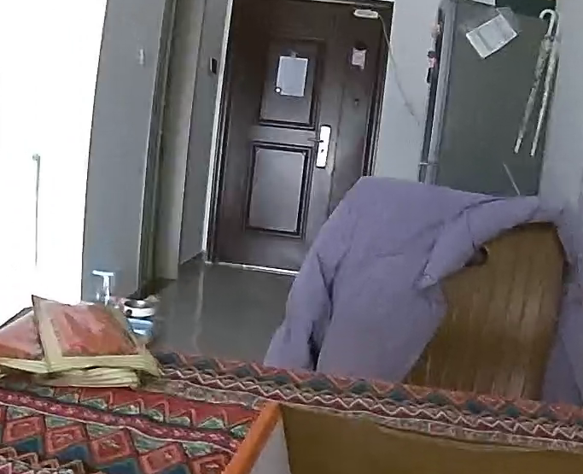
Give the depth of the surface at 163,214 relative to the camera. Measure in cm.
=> 393 centimeters.
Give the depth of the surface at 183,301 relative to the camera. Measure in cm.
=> 367 centimeters.
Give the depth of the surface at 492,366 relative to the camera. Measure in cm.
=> 110 centimeters.
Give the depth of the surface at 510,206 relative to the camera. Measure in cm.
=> 111 centimeters.
